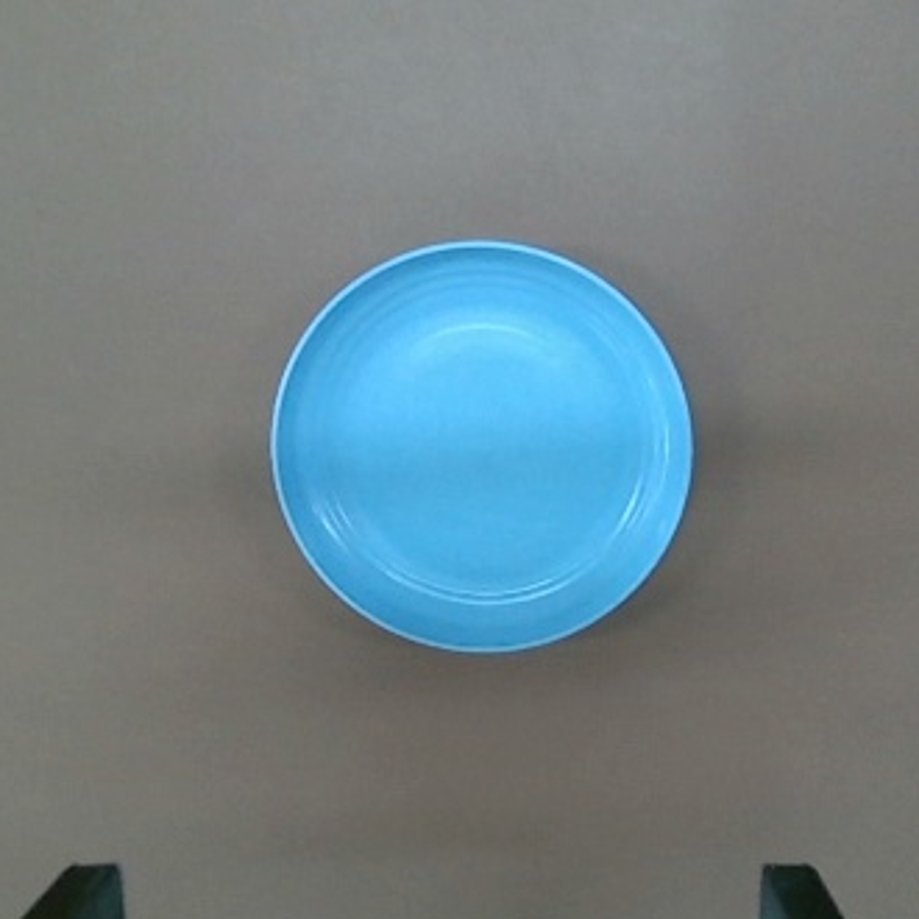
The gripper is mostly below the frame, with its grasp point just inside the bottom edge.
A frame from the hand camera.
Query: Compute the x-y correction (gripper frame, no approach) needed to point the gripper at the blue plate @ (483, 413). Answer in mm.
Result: 5 mm left / 63 mm up.
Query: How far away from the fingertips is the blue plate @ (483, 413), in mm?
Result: Roughly 365 mm.
